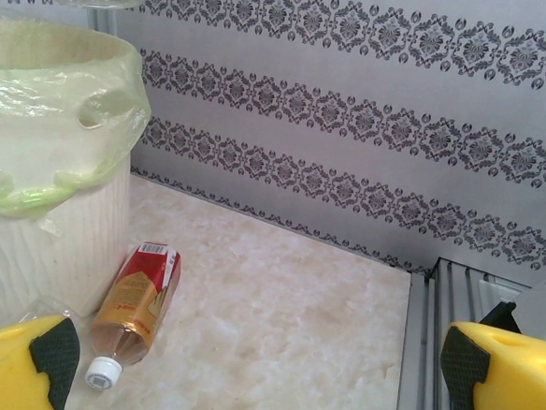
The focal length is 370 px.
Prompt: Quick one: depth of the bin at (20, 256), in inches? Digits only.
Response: 13.3

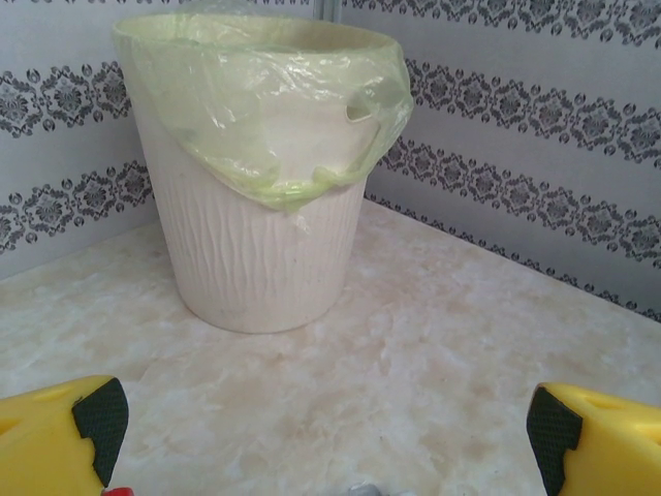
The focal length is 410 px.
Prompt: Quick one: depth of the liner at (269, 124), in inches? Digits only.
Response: 11.9

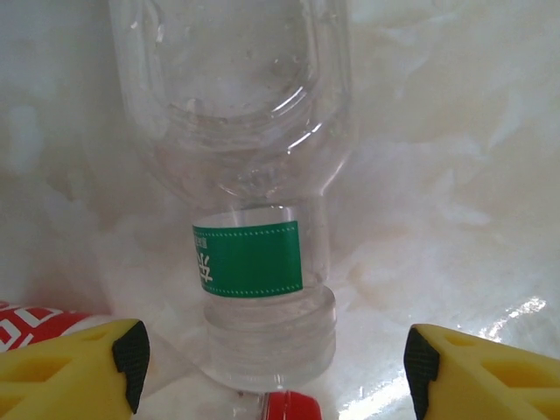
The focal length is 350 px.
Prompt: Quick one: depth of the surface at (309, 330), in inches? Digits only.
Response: 3.8

